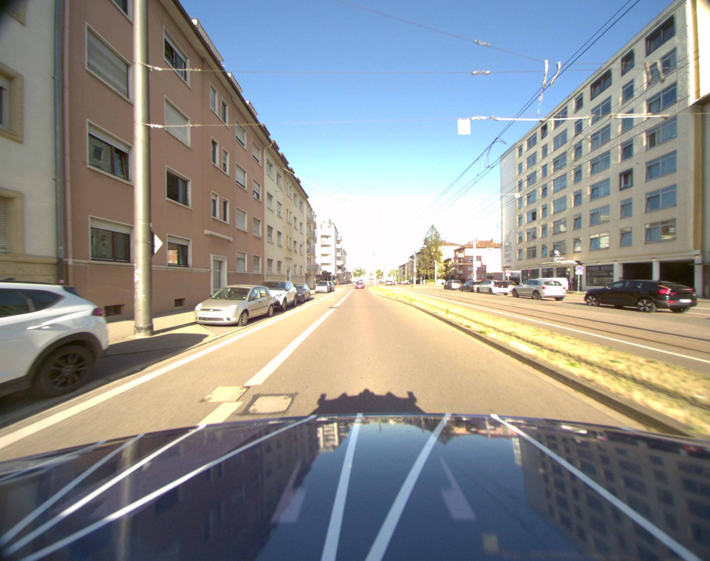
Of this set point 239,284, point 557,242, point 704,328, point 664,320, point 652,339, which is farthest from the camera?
point 557,242

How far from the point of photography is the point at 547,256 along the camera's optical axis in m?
35.9

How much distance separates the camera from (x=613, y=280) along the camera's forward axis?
2666cm

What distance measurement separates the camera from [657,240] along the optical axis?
2258 cm

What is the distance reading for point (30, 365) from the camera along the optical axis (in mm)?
3413

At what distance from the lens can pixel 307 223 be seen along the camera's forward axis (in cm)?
4089

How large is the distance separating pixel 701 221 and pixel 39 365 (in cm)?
3534

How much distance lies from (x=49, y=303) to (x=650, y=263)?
123 ft

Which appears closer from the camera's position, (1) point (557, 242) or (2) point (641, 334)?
(2) point (641, 334)

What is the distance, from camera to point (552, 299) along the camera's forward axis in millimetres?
18688

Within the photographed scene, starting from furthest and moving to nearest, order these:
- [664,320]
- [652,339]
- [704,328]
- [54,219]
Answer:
[664,320] > [704,328] > [54,219] > [652,339]

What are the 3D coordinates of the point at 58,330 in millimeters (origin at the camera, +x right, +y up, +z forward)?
(-4208, -712, 3792)

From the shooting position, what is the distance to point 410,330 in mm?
8449

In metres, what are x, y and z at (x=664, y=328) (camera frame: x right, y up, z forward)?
(10.63, -1.66, 8.74)

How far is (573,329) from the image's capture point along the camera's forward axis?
876 centimetres

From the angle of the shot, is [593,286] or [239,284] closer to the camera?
[239,284]

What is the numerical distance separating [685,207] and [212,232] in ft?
115

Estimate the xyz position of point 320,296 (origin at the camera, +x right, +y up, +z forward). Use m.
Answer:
(-3.52, -1.68, 26.97)

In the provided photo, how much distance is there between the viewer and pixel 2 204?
6.70 meters

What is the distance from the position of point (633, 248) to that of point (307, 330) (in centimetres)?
3234

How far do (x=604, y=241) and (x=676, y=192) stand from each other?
748 centimetres

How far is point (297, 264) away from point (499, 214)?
126 feet

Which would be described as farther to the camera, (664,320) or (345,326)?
(664,320)
